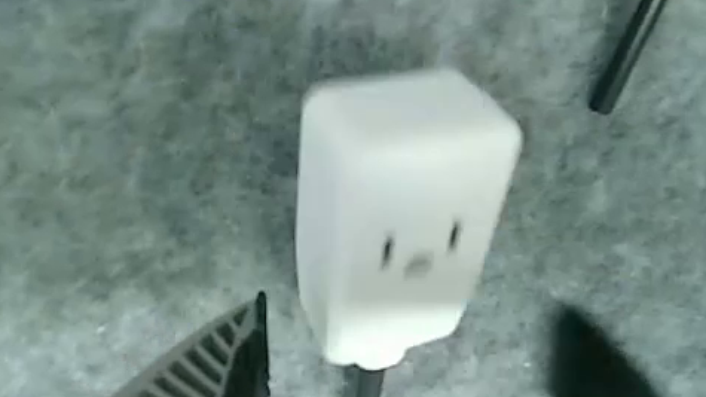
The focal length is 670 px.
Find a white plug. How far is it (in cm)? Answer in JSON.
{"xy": [409, 155], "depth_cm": 9.6}
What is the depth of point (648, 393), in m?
0.097
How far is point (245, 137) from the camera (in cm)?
12.1
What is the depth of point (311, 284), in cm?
12.0
